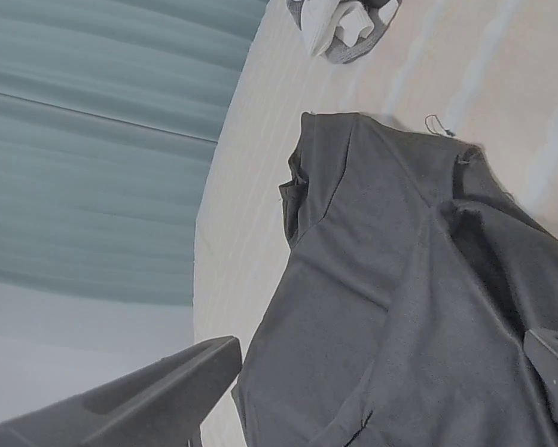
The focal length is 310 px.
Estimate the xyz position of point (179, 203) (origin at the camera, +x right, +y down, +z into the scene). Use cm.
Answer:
(-63.9, -11.6, 203.3)

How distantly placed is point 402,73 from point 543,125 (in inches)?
5.69

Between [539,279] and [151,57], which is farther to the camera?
[151,57]

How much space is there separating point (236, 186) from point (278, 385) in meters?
0.526

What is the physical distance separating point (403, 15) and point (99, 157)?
1896 millimetres

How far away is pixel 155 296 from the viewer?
102.54 inches

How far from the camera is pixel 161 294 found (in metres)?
2.610

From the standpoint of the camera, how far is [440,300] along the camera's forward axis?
0.160 metres

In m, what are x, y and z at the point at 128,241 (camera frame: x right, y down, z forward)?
(-1.052, 0.137, 2.175)

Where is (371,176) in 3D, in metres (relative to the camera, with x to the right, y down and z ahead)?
(0.075, -0.038, 0.245)

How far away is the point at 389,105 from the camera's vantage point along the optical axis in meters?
0.243

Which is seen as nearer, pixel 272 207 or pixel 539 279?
pixel 539 279

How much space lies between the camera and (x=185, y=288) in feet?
8.635

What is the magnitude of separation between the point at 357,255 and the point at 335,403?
0.142 metres

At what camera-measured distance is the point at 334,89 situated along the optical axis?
347 millimetres

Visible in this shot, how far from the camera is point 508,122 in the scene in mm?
134

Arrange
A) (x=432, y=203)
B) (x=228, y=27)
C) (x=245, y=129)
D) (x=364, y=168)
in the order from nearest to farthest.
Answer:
(x=432, y=203) < (x=364, y=168) < (x=245, y=129) < (x=228, y=27)

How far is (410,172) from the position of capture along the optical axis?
19.3cm

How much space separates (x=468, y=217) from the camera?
14.6 cm

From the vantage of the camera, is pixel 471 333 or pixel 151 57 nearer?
pixel 471 333

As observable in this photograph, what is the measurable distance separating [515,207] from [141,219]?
86.77 inches

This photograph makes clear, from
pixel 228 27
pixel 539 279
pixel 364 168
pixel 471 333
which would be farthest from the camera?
pixel 228 27

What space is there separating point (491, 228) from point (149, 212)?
2.135 metres
